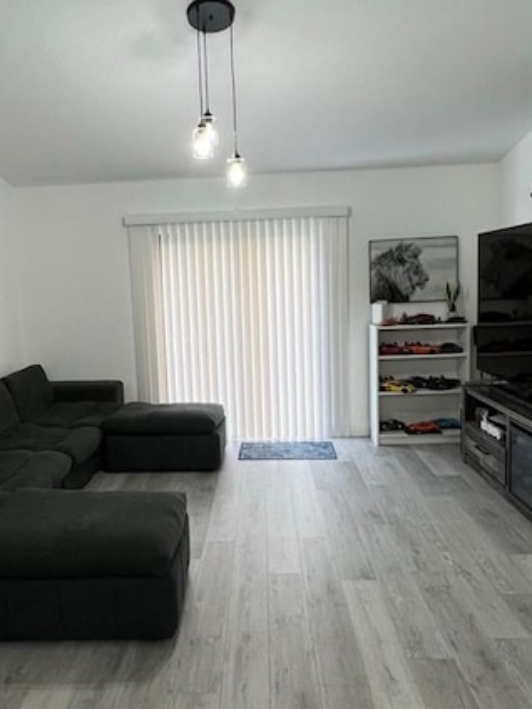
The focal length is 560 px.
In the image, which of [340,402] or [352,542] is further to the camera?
[340,402]

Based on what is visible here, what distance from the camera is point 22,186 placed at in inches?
200

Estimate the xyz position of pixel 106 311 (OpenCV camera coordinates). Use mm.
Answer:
(-1574, -416, 5285)

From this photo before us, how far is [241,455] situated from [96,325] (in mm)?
1912

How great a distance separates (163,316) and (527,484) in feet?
10.9

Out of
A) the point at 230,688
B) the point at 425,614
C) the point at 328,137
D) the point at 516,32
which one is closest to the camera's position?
the point at 230,688

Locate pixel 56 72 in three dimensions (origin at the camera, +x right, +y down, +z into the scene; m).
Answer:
(-1.29, -1.72, 3.28)

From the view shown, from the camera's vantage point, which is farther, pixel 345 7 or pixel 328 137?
pixel 328 137

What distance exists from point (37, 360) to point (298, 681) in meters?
4.28

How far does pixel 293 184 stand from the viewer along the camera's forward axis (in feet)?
16.8

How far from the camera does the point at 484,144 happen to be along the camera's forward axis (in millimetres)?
4728

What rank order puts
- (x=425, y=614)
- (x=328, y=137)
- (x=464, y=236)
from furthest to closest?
(x=464, y=236)
(x=328, y=137)
(x=425, y=614)

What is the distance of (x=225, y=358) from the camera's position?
5316mm

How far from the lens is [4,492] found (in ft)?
9.49

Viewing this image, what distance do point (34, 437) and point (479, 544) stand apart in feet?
9.77

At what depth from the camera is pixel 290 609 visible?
2525 mm

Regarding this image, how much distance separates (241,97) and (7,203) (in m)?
2.60

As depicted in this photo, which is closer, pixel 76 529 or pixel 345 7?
pixel 76 529

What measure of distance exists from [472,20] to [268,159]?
203 centimetres

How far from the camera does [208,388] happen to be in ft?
17.6

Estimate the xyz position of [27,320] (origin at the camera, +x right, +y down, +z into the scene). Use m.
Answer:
(-2.37, -0.34, 5.30)

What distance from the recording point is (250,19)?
290 cm

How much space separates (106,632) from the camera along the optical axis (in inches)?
89.9
